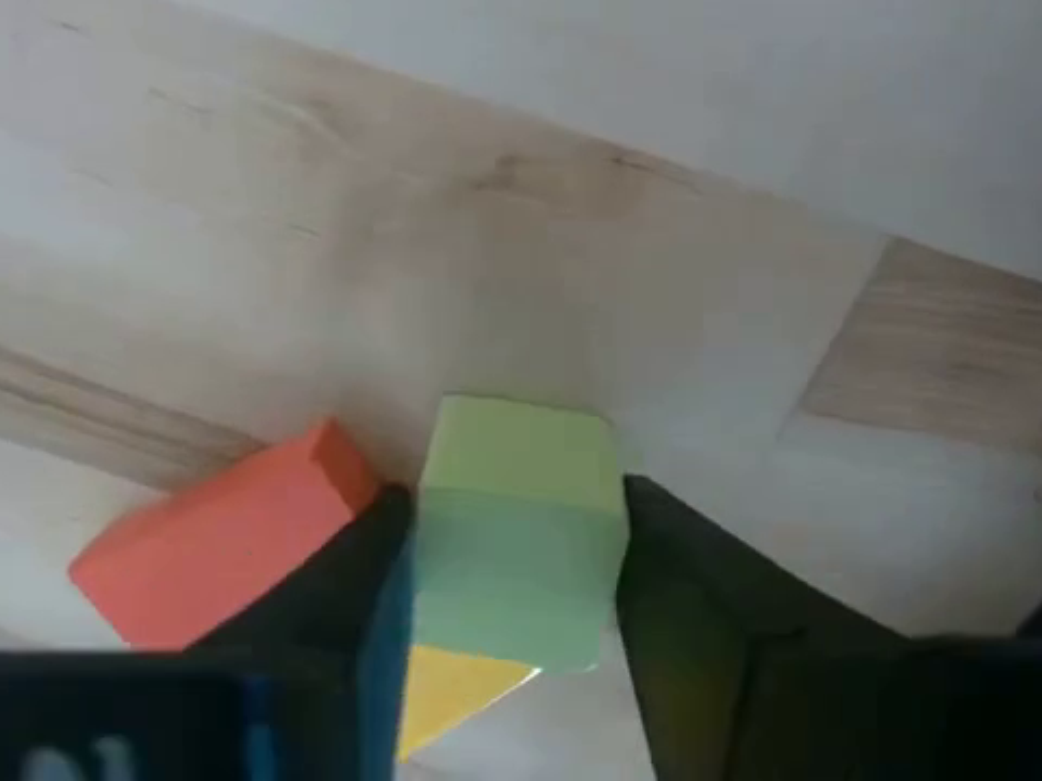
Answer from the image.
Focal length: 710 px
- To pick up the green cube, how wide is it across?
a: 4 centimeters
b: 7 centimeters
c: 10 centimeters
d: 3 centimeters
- d
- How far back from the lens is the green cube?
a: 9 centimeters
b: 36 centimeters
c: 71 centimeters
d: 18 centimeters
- a
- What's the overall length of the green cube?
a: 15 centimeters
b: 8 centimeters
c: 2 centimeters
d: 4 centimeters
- d
